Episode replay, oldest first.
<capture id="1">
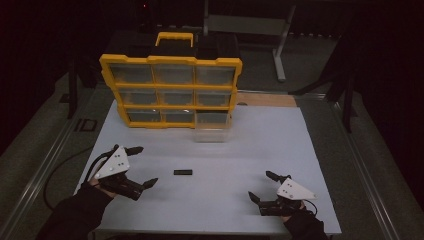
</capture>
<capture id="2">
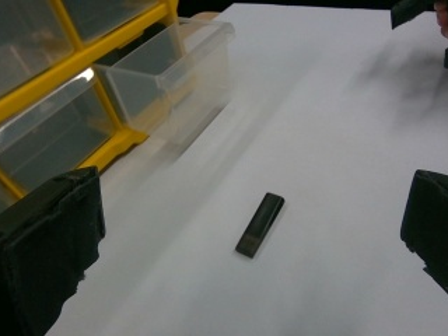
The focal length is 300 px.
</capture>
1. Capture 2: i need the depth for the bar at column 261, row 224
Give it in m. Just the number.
0.254
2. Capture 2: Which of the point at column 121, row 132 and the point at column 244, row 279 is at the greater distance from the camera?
point at column 121, row 132
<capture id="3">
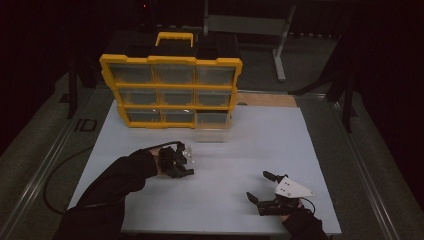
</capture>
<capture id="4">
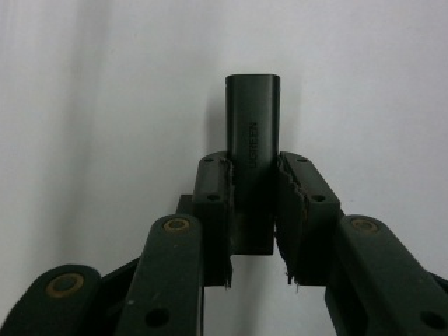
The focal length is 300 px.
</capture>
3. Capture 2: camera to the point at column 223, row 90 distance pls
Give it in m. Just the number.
0.365
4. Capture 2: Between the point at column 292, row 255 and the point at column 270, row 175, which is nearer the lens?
point at column 292, row 255
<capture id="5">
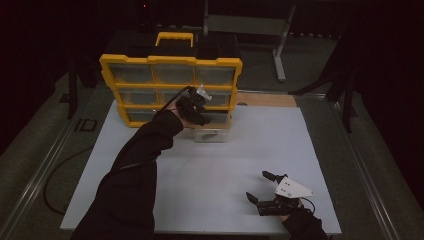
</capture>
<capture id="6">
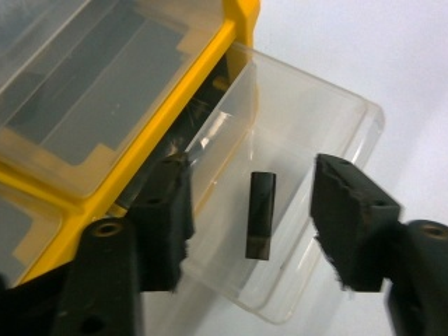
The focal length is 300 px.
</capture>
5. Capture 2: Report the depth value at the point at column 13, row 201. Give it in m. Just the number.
0.268
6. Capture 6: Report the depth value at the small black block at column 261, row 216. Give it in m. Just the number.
0.206
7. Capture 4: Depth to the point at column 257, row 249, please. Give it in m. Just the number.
0.097
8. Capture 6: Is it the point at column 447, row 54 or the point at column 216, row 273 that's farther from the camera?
point at column 447, row 54
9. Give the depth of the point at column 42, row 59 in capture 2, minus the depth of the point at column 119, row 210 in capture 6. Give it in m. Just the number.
0.114
